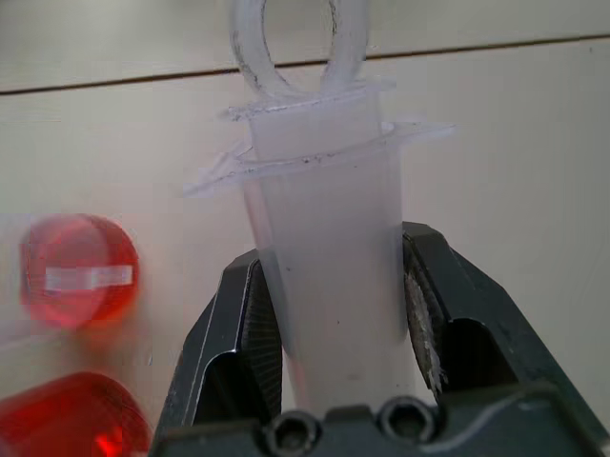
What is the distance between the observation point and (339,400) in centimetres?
8.7

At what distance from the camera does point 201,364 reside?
60mm

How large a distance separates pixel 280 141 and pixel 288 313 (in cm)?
3.7

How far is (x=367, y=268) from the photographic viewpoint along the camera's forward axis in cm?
7.7

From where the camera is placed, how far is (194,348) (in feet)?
0.207

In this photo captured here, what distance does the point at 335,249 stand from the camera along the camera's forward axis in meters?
0.075

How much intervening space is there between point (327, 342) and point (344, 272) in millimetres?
17

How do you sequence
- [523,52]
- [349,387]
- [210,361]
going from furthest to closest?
[523,52] → [349,387] → [210,361]

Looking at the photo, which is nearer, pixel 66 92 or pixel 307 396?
pixel 307 396

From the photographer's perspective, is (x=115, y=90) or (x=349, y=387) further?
(x=115, y=90)

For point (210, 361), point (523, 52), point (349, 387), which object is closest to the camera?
point (210, 361)

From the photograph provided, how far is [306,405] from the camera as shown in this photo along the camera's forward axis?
90mm

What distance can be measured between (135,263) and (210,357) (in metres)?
0.161

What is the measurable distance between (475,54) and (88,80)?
8.32 inches

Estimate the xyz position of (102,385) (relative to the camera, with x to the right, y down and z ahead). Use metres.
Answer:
(-0.107, 0.085, 0.202)

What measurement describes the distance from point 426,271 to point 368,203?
0.017m

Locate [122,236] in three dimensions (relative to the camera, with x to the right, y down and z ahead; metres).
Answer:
(-0.096, 0.004, 0.202)

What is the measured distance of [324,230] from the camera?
0.241ft

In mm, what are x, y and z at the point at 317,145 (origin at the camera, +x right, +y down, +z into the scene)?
(3, -15, 70)

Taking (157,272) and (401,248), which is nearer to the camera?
(401,248)

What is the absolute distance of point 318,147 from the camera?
0.070m

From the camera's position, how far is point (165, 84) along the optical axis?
20.6 cm
